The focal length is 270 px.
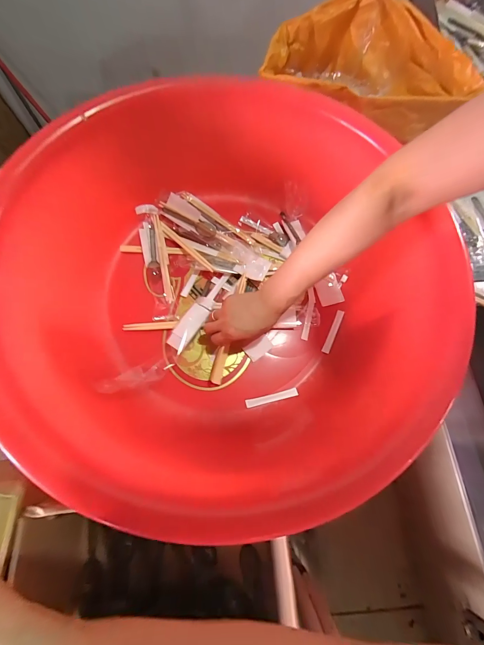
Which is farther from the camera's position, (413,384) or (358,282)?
(358,282)

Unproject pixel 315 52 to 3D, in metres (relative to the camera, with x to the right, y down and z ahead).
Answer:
(0.201, -0.748, 0.673)

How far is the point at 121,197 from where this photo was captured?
0.52 m

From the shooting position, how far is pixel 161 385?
19.11 inches

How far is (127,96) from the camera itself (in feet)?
1.30

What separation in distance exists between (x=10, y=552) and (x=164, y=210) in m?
0.54

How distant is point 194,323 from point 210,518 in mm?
287

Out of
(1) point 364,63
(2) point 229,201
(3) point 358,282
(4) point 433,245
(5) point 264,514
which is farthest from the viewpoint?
(1) point 364,63

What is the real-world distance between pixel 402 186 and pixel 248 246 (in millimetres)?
309

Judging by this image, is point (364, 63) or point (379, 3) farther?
point (364, 63)

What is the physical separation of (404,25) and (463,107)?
65.6cm

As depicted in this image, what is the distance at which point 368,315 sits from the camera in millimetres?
474

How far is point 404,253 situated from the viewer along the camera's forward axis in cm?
42.0

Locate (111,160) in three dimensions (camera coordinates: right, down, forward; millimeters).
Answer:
(-239, -300, 464)

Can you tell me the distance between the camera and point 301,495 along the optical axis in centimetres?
29.0

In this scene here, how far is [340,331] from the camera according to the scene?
0.52 metres

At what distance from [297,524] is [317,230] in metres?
0.32

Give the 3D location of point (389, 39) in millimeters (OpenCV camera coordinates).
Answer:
(360, -697, 597)

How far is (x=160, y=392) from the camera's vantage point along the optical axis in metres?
0.48

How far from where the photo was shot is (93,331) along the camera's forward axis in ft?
1.49

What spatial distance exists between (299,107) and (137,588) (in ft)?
2.46

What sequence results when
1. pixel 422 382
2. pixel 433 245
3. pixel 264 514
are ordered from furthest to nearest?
pixel 433 245
pixel 422 382
pixel 264 514

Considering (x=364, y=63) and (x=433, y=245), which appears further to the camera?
(x=364, y=63)
